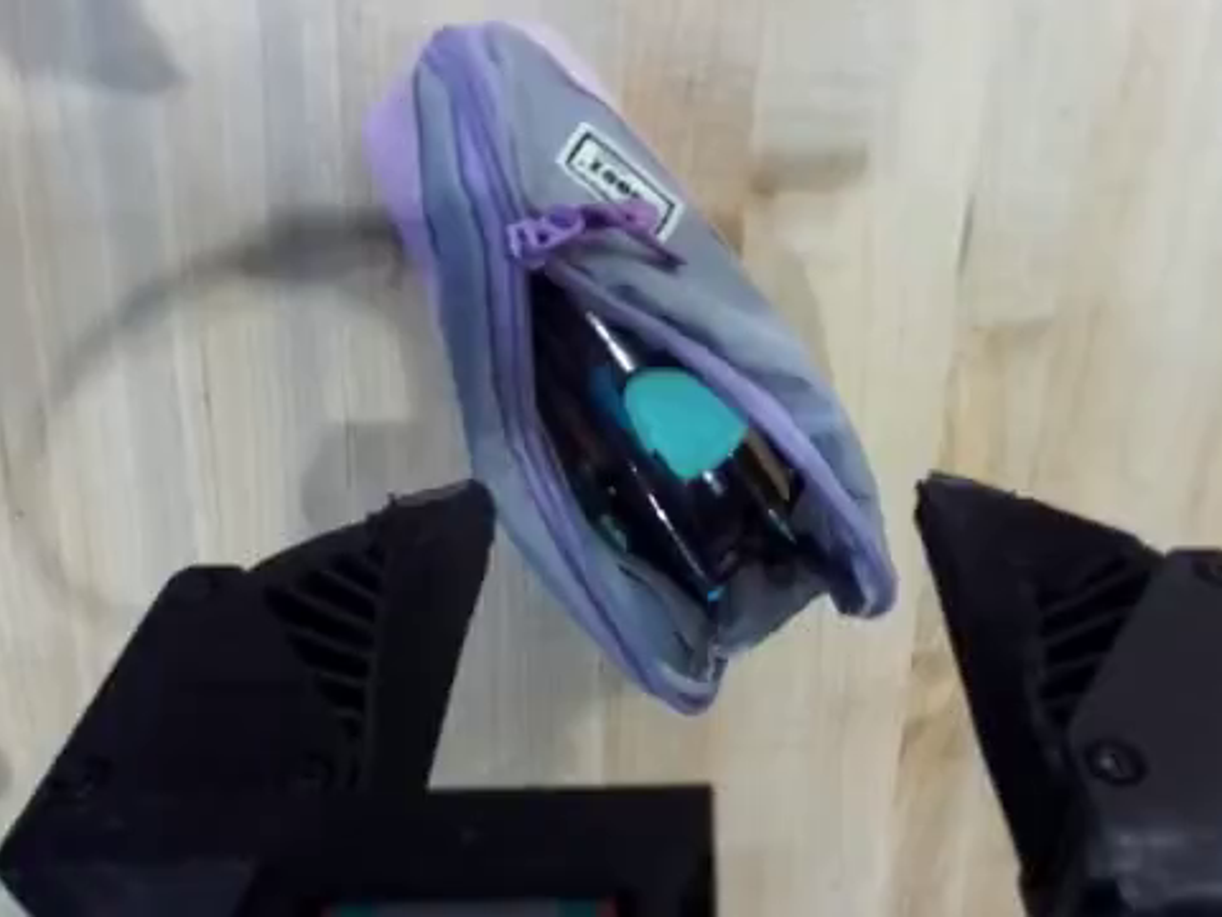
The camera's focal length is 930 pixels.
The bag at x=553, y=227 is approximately 3.7 inches in width.
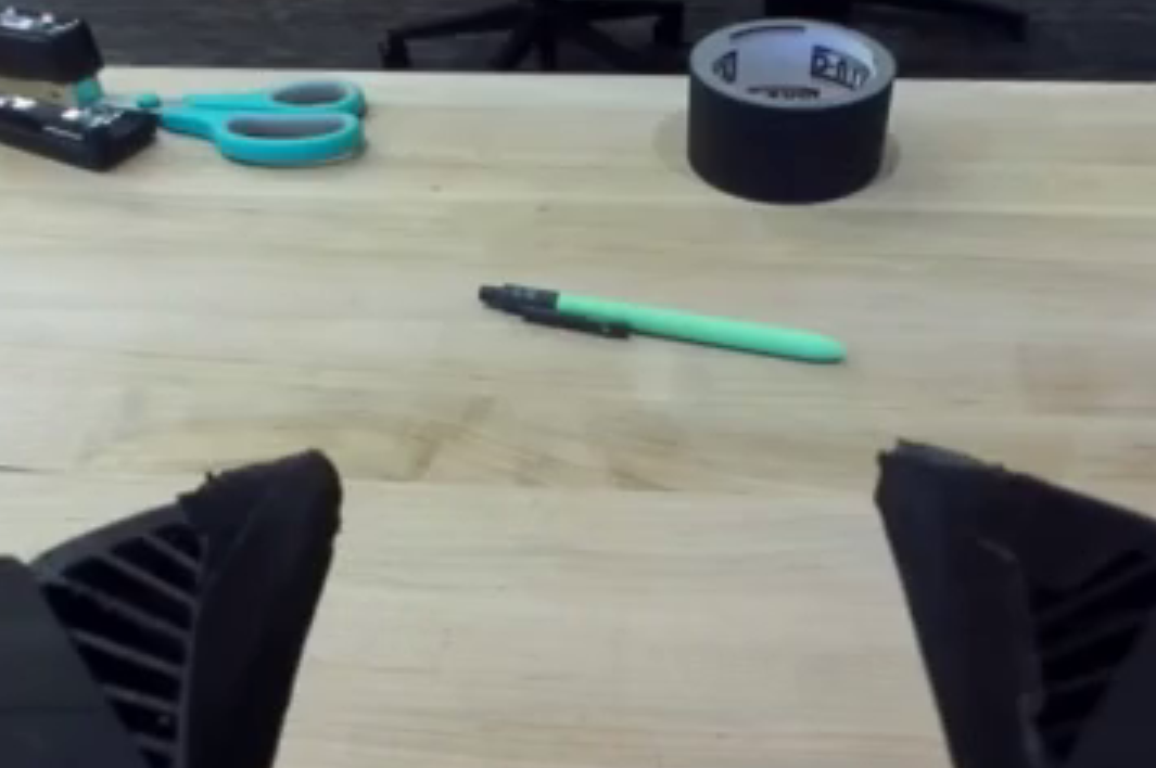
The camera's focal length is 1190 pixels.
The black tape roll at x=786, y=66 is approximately 3.4 inches in width.
